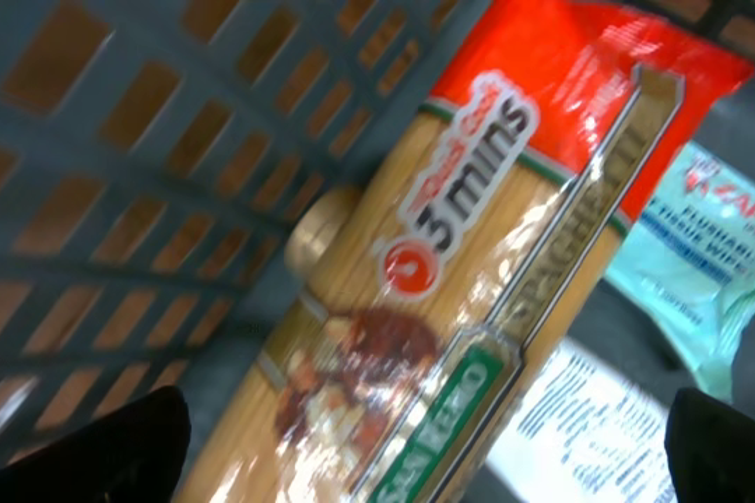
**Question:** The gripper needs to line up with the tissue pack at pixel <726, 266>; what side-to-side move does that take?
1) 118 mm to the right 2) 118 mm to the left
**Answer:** 1)

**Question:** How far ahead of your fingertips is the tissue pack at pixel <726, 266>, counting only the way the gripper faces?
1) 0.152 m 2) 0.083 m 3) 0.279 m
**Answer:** 2)

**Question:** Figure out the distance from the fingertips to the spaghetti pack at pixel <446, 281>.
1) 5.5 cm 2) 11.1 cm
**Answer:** 1)

